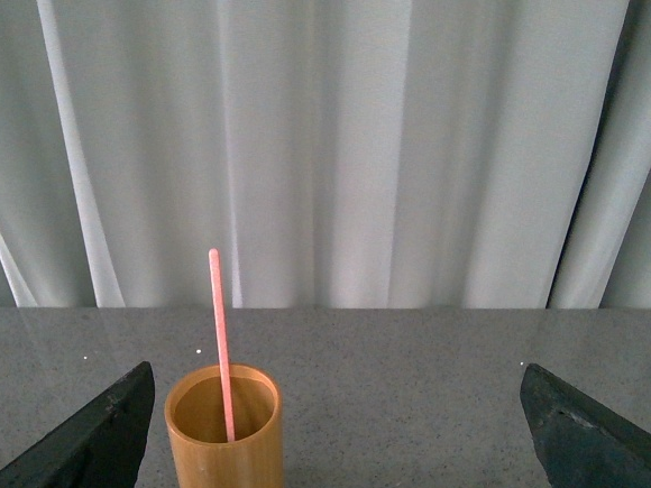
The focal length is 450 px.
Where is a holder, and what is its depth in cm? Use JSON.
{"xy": [226, 460], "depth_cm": 28.1}
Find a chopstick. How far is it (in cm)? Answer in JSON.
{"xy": [221, 338], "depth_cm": 32.5}
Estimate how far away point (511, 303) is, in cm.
63.6
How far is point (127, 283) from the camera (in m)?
0.627
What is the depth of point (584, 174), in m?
0.544
